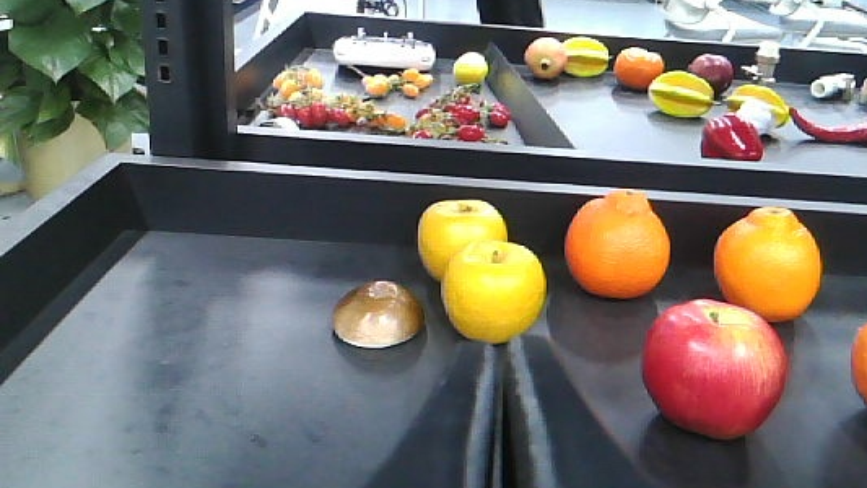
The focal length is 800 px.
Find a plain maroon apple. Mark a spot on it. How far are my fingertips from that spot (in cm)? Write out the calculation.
Where the fingertips would meet: pixel (505, 396), depth: about 12.0 cm
Plain maroon apple: pixel (713, 357), depth: about 53.1 cm
Forward = object depth - fingertip depth = 53.1 - 12.0 = 41.1 cm
Right of the fingertips: about 13.8 cm
Down from the fingertips: about 7.6 cm
Straight-line distance = sqrt(forward^2 + right^2 + down^2) = sqrt(41.1^2 + 13.8^2 + 7.6^2) = 44.0 cm
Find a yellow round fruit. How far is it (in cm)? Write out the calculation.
Position in the image: (493, 283)
Edge pixels: (441, 291), (545, 291)
Size in the image = 545 - 441 = 104 px
Real size: about 8.3 cm
Depth = focal length * real size / size in the image = 800 * 8.3 / 104 = 63.8 cm
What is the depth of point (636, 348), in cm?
66.7
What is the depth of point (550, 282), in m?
0.763
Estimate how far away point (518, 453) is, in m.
0.094
